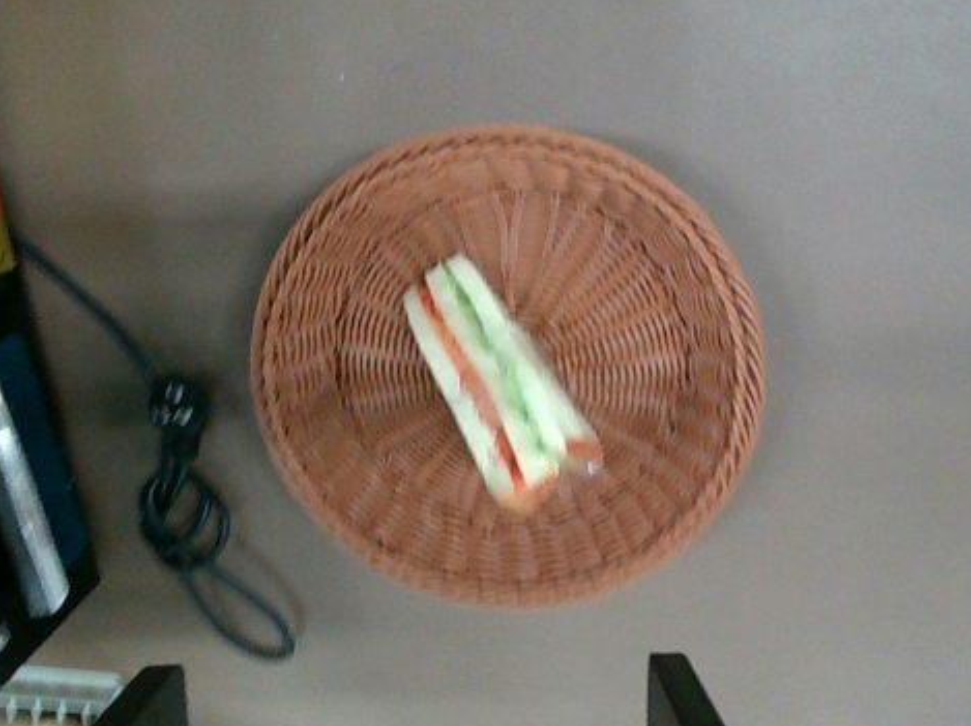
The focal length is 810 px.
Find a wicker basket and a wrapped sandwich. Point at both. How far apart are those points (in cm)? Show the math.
Wicker basket: pixel (690, 255), depth ~ 44.2 cm
Wrapped sandwich: pixel (499, 381), depth ~ 41.9 cm
Offset in the image plane ~ 12.5 cm
Depth offset = 44.2 - 41.9 = 2.3 cm
Total distance = sqrt(offset in the image plane**2 + depth offset**2) = sqrt(12.5**2 + 2.3**2) = 12.7 cm
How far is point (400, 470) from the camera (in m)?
0.528
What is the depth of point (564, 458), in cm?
40.1
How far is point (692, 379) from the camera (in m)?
0.495
